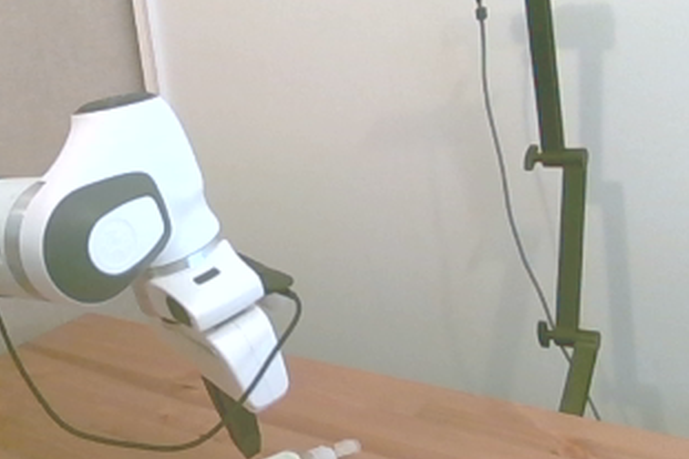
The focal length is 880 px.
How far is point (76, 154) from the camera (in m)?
0.641
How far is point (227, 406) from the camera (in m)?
0.770
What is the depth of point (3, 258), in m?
0.638
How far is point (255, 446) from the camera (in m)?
0.795
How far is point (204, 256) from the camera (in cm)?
69.6
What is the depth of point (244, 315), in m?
0.676
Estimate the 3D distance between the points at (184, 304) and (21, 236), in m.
0.135
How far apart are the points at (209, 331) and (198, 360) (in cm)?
9.3
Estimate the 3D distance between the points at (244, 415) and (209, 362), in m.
0.078
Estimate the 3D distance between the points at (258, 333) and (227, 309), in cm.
3.2
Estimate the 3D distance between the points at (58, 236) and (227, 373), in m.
0.188
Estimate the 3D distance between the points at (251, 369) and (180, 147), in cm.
17.8
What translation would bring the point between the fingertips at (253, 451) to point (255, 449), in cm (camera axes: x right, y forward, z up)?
0.2, -0.9, 0.4
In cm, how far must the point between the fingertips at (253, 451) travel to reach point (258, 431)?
2.7
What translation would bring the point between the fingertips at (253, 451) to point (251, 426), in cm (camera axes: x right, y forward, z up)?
-0.3, -2.1, 2.7
